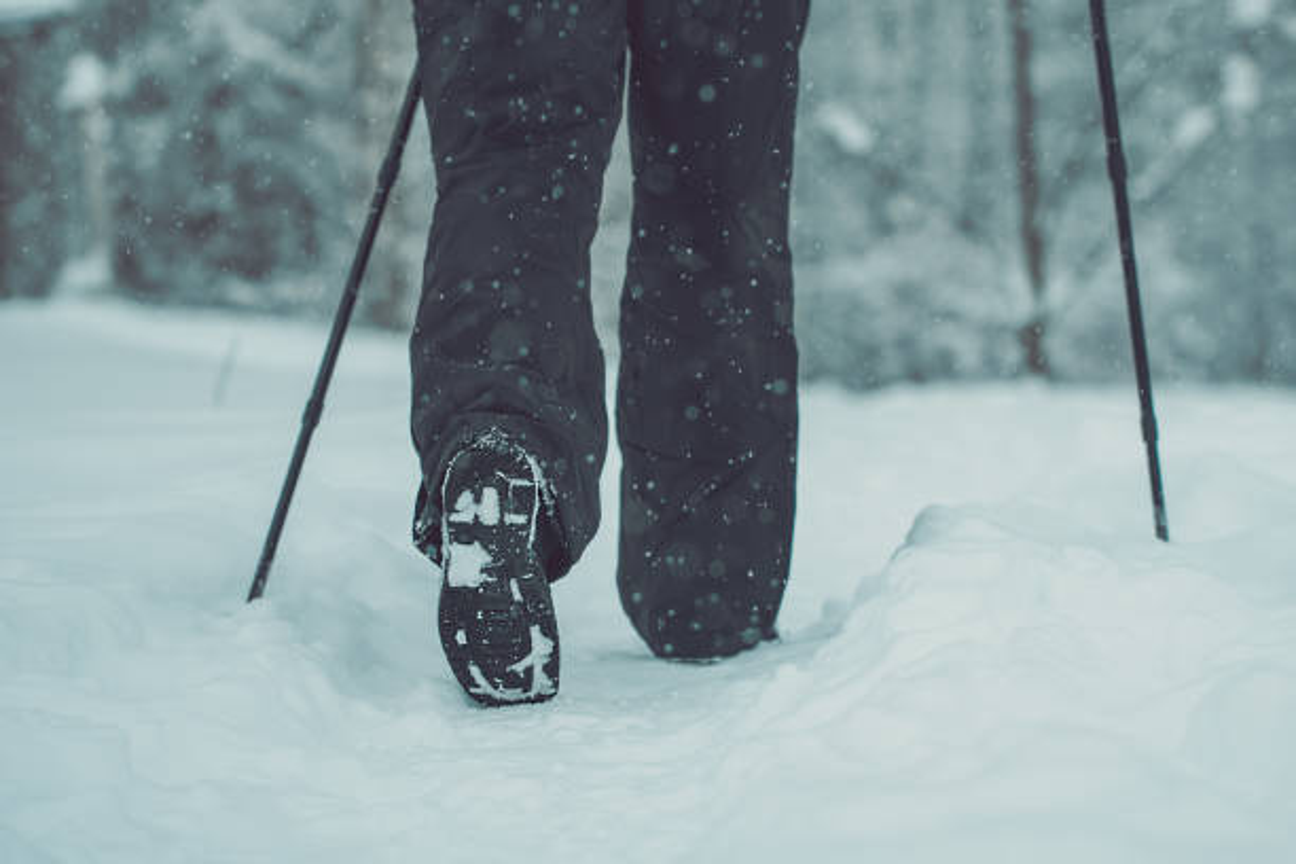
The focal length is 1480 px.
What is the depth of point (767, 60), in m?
1.71
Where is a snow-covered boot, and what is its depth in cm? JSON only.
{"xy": [496, 579], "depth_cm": 139.4}
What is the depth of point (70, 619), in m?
1.48
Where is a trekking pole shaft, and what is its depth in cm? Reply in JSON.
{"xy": [337, 331], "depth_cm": 179.3}
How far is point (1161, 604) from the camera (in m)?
1.36
